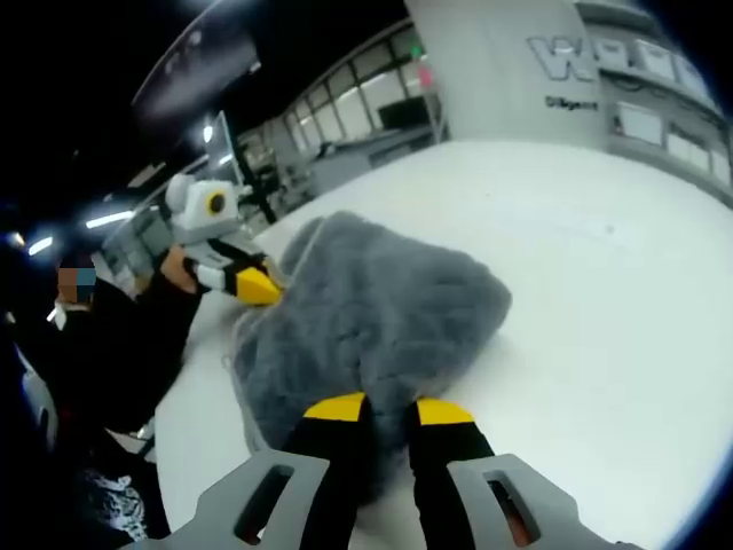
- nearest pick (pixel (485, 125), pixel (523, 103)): pixel (523, 103)
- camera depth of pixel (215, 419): 0.17 m
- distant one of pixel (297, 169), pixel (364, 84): pixel (297, 169)
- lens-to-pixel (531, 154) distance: 0.52 m
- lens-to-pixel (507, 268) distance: 0.22 m
